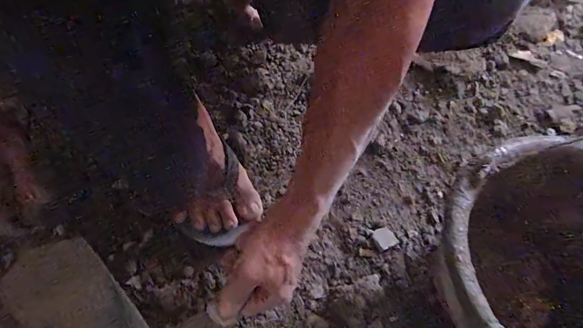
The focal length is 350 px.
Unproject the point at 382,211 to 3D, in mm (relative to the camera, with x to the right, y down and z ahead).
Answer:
(130, 67, 491)

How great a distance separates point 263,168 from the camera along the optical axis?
0.503 metres

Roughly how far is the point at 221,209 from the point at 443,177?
12.73 inches

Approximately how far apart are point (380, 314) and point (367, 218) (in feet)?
0.407

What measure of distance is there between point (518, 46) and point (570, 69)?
0.089m

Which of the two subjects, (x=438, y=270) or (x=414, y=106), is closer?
(x=438, y=270)

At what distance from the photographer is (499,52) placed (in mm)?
569

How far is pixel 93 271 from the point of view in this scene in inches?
17.01

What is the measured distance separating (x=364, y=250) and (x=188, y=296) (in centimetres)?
23.4

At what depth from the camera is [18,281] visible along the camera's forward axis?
42.1cm

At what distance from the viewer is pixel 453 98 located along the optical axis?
54.9 centimetres

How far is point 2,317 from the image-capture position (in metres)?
0.405

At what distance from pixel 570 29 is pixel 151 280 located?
766mm

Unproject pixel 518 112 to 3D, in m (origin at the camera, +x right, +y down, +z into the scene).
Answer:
(0.357, -0.080, 0.542)

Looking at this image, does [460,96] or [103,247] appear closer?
[103,247]

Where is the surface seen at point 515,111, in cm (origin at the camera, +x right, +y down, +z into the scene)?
(35.3, -8.3, 54.3)

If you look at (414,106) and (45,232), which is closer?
(45,232)

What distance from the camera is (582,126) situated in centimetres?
52.0

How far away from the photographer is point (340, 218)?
48.6 centimetres

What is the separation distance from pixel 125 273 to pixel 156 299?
0.052 meters

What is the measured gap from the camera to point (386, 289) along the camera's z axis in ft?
1.426
